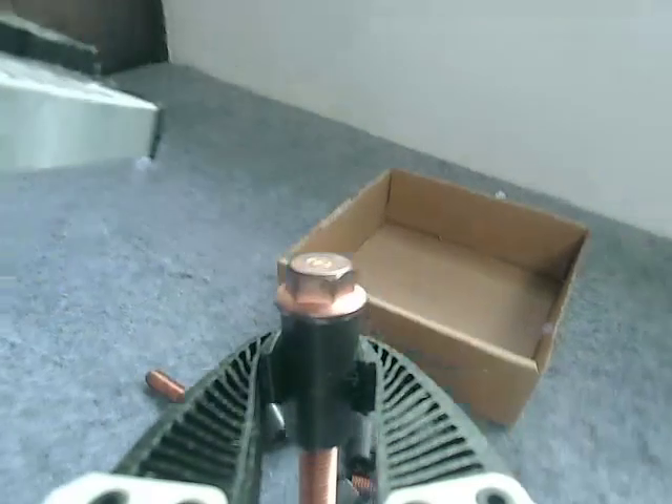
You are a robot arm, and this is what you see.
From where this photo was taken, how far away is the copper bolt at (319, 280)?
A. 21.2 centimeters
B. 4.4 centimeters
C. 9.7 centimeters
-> C
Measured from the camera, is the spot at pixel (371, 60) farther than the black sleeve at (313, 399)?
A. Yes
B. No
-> A
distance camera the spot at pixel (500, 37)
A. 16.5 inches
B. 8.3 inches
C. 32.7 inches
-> A
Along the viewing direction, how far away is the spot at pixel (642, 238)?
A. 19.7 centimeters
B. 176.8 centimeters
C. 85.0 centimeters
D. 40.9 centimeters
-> D
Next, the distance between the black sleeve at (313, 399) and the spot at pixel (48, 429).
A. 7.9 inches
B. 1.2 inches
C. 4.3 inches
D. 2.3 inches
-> A
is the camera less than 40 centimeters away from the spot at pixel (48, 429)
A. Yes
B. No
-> A
